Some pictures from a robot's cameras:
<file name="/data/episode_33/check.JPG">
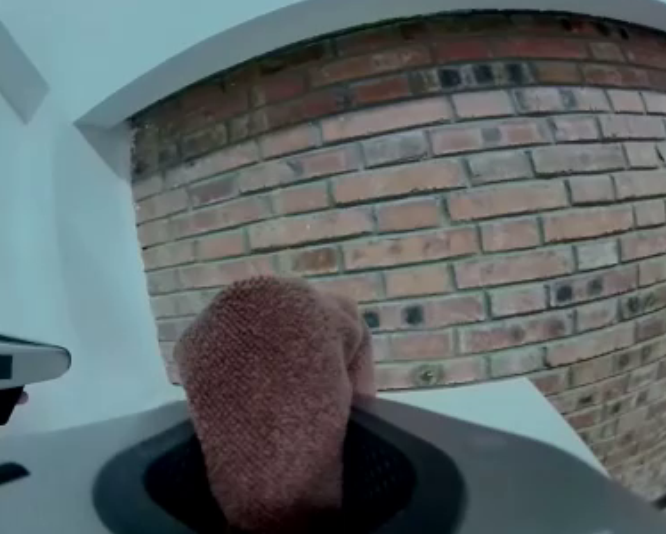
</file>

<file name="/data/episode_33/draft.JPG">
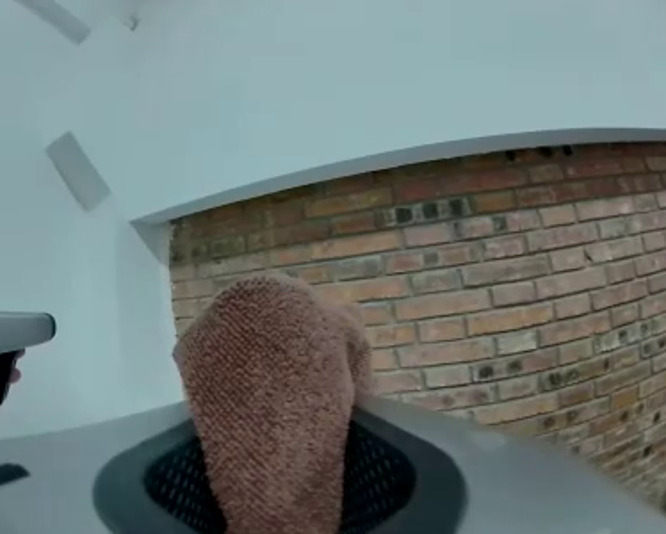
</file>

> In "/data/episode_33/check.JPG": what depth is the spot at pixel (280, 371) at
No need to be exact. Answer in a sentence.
The spot at pixel (280, 371) is at a depth of 71 mm.
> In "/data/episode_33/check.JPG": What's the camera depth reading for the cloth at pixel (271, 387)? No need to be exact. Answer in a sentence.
The estimated depth of the cloth at pixel (271, 387) from the camera is 69 mm.
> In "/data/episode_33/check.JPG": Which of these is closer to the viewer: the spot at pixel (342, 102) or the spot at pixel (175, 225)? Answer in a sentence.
Between the spot at pixel (175, 225) and the spot at pixel (342, 102), the nearer to the camera turns out to be the spot at pixel (342, 102).
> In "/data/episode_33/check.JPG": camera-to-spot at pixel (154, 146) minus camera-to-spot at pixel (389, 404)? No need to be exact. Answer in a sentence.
The spot at pixel (154, 146) is farther from the camera than the spot at pixel (389, 404) by 437 mm.
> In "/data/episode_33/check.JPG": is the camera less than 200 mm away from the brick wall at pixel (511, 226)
no
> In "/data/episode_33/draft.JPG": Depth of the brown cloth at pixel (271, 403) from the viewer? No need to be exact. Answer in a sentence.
The range from the camera to the brown cloth at pixel (271, 403) is 69 mm.
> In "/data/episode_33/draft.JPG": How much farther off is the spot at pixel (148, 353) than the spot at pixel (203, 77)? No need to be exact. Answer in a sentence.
The range offset of the spot at pixel (148, 353) beyond the spot at pixel (203, 77) is 171 mm.
